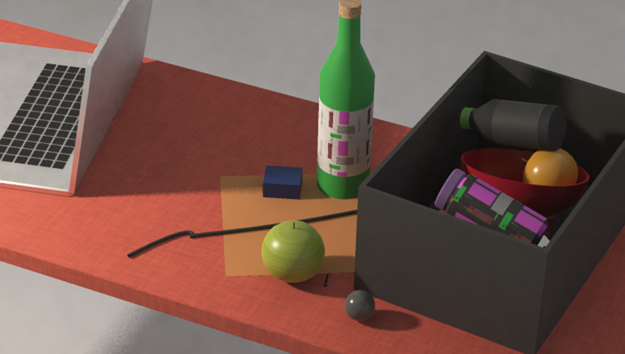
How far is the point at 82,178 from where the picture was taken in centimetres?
244.7

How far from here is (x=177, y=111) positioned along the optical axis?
8.531 ft

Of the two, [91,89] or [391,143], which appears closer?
[91,89]

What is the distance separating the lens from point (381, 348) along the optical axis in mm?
2178

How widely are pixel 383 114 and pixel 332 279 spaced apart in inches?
62.69

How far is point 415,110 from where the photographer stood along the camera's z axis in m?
3.864

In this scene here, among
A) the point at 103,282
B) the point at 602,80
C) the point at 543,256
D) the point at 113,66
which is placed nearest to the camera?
the point at 543,256

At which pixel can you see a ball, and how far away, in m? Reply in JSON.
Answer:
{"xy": [360, 305], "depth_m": 2.194}

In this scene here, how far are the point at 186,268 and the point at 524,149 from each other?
1.766 feet

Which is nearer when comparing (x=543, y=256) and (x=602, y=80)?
(x=543, y=256)

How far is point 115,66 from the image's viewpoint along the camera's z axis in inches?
96.83

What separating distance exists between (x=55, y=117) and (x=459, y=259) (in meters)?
0.727

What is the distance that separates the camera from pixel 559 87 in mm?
2399

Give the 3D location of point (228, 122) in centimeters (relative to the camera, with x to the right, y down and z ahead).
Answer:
(-12.7, -8.3, 258.1)

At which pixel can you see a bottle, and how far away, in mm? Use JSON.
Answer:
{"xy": [346, 110], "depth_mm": 2340}

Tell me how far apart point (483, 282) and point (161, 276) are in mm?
439

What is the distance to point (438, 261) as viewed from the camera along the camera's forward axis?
85.36 inches

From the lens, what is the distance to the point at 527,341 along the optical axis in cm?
216.3

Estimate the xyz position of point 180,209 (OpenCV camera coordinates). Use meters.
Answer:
(-0.186, 0.045, 2.404)
